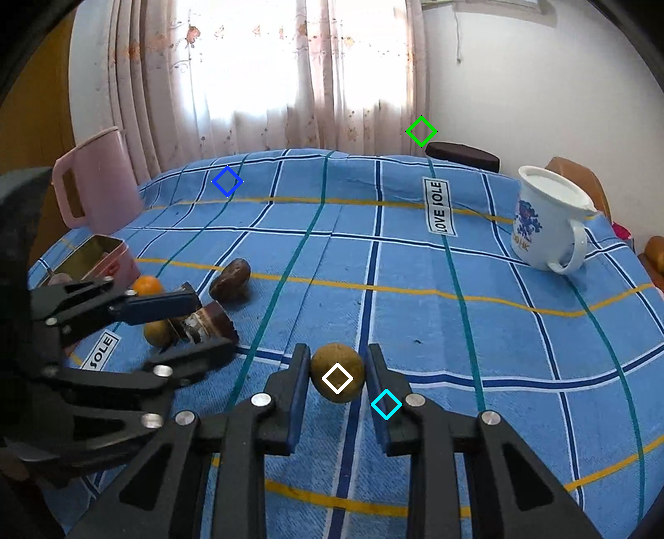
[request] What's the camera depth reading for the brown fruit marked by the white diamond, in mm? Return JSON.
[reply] {"estimate_mm": 106}
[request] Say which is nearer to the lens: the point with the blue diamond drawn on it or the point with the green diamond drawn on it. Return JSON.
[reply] {"estimate": "point with the blue diamond drawn on it"}
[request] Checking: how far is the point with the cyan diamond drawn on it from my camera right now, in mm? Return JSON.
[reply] {"estimate_mm": 78}
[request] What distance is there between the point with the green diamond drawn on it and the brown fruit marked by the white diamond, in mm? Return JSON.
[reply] {"estimate_mm": 2408}
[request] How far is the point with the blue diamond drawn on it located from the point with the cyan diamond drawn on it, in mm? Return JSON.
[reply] {"estimate_mm": 420}
